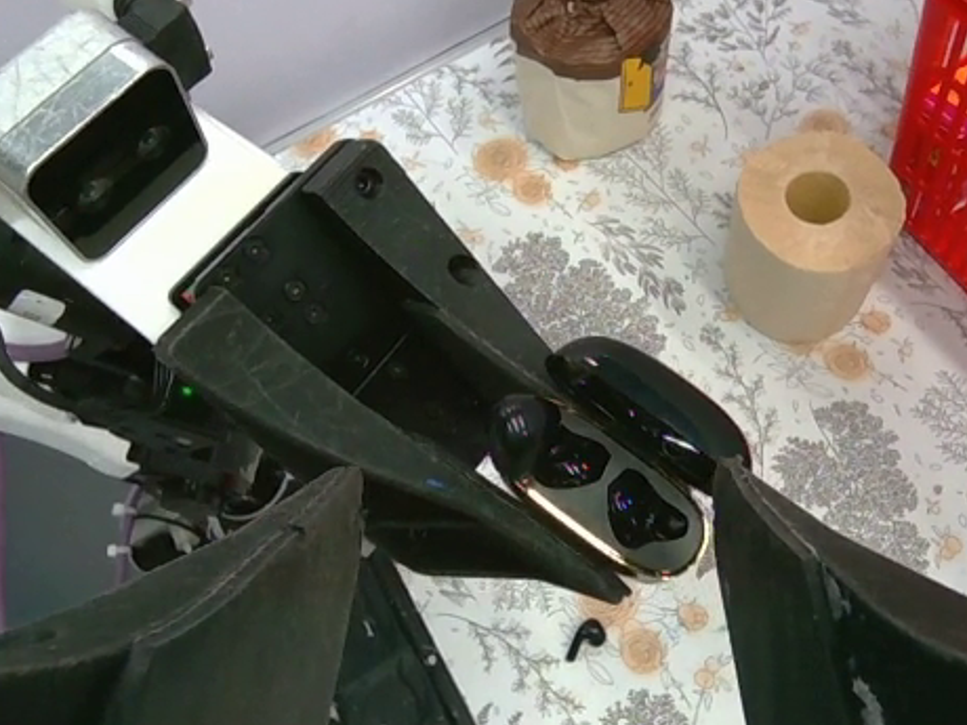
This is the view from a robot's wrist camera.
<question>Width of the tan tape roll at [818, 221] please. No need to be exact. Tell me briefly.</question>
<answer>About 4 inches.</answer>
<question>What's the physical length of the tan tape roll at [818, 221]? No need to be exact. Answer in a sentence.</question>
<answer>I'd put the tan tape roll at [818, 221] at 6 inches.</answer>
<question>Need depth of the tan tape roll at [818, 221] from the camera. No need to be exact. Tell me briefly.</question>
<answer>Close to 22 inches.</answer>
